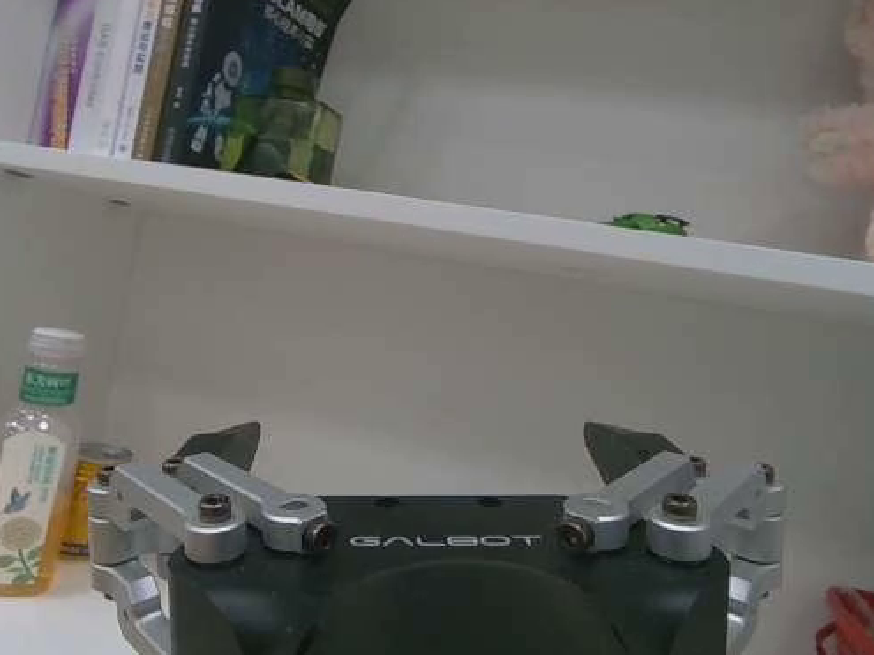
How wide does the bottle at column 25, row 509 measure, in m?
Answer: Probably around 0.054 m.
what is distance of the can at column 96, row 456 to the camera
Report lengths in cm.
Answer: Looks like 62.3 cm.
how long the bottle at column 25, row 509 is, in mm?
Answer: Around 203 mm, longest side.
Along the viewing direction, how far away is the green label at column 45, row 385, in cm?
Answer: Somewhere near 54.3 cm.
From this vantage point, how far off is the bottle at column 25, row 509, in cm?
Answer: The camera is 52.9 cm from the bottle at column 25, row 509.
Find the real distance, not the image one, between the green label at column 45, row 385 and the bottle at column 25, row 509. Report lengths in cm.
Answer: It's about 9.4 cm.
